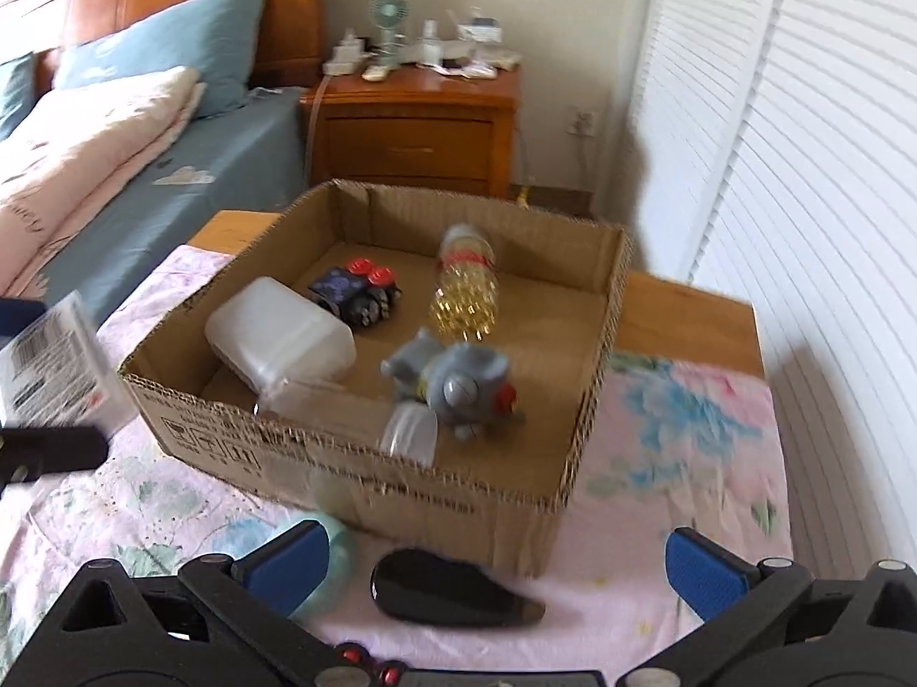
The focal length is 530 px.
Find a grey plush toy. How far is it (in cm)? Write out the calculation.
Pixel: (460, 380)
Opposite edges: (436, 414), (482, 346)
Size in the image = √((482 - 436)² + (414 - 346)²) = 82 px
Real size ≈ 4.1 cm
Depth = focal length × real size / size in the image = 530 × 4.1 / 82 = 26.5 cm
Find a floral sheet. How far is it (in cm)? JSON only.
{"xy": [683, 447], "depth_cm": 32.0}
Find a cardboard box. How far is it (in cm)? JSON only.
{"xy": [491, 498], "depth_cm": 20.4}
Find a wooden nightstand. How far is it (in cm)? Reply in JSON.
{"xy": [429, 129], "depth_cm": 101.2}
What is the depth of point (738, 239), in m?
0.62
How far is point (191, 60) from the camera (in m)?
0.83
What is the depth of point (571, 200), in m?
1.55
